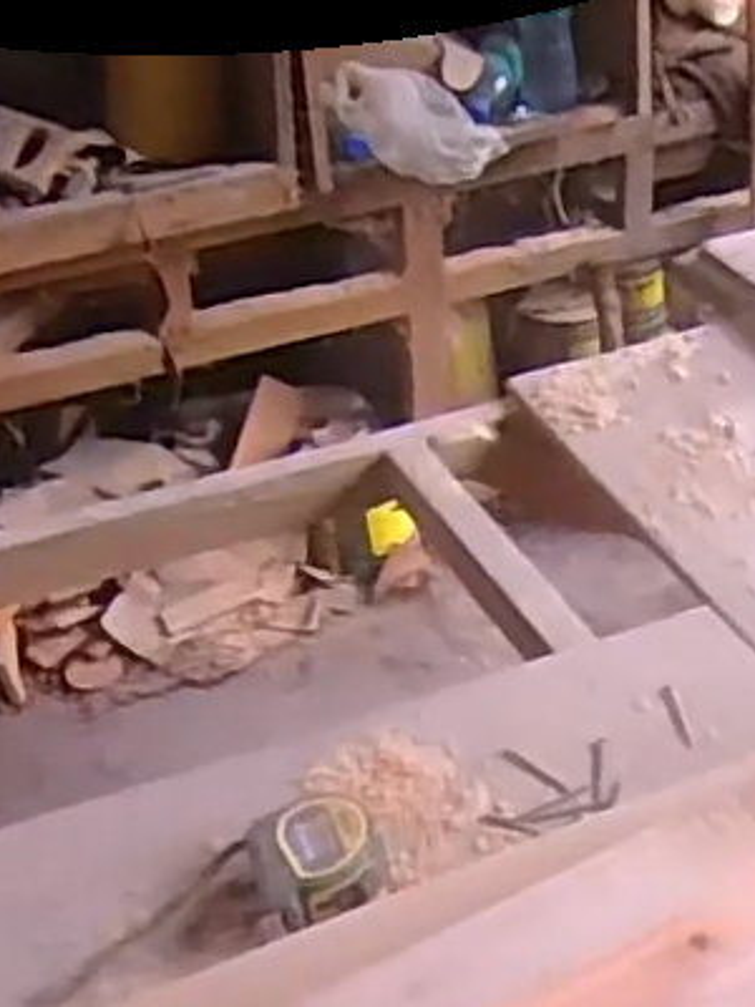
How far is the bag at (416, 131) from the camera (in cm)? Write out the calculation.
Edge pixels: (338, 66), (478, 177)
Physical size ≈ 23.7 cm
Apparent size = √((478 − 338)² + (177 − 66)²) = 179 px
Focal length ≈ 1400 px
Distance = focal length × physical size / apparent size = 1400 × 23.7 / 179 = 185.4 cm
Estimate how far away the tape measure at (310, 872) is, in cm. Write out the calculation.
Edge pixels: (256, 886), (380, 835)
Physical size ≈ 7.1 cm
Apparent size = √((380 − 256)² + (886 − 835)²) = 134 px
Distance = focal length × physical size / apparent size = 1400 × 7.1 / 134 = 74.2 cm
